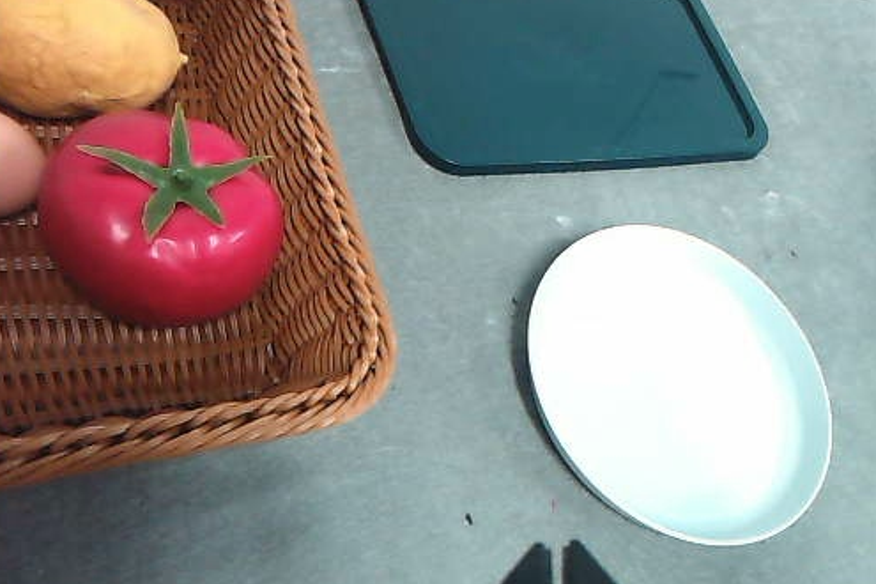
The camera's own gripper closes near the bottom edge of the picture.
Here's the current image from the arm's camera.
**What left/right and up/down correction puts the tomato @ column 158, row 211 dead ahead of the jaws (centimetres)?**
I'd say 13.9 cm to the left and 2.5 cm up.

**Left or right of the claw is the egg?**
left

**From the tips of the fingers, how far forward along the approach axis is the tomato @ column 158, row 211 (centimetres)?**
Something like 17.6 cm.

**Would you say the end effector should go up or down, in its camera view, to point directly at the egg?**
Up.

